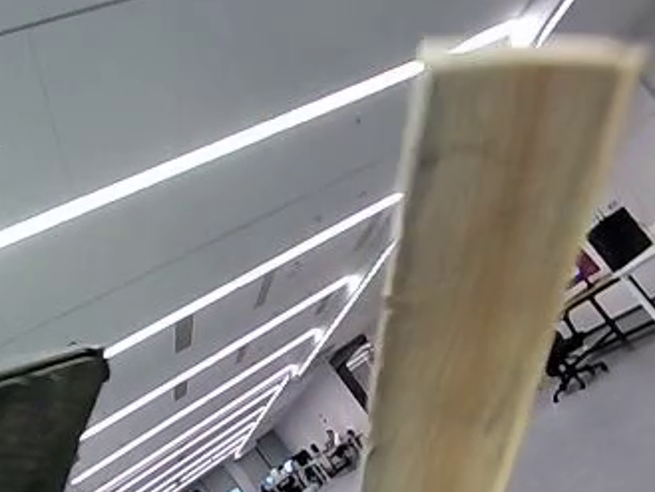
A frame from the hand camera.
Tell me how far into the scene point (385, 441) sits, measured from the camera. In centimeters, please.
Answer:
That's 7.5 centimeters.
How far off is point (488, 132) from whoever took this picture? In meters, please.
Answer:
0.060 meters or so.
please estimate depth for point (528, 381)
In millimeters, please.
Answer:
The camera is 72 millimeters from point (528, 381).
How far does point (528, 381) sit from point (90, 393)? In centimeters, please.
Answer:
Approximately 6.4 centimeters.
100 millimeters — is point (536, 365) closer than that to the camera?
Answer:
Yes.
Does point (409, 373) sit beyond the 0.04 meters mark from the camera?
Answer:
Yes.
